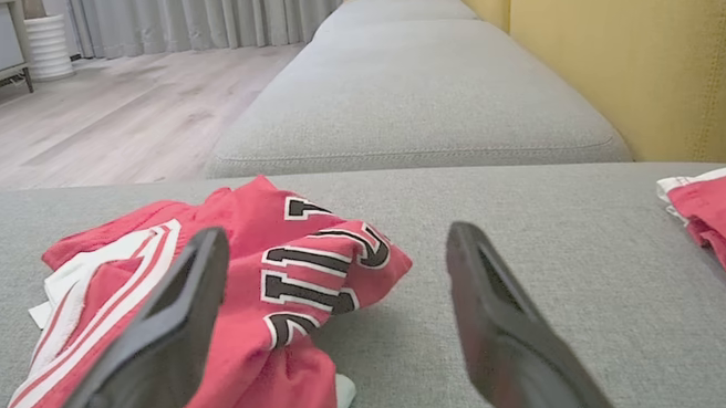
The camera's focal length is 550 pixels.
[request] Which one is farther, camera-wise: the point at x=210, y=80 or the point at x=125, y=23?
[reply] point at x=125, y=23
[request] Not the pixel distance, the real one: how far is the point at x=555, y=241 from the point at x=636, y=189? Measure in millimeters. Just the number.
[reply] 125
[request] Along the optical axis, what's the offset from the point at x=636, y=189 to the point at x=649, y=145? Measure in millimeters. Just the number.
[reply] 253
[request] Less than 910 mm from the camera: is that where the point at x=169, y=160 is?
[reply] No.
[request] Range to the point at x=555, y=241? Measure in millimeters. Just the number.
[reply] 361
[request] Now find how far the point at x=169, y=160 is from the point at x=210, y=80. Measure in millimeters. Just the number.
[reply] 1254
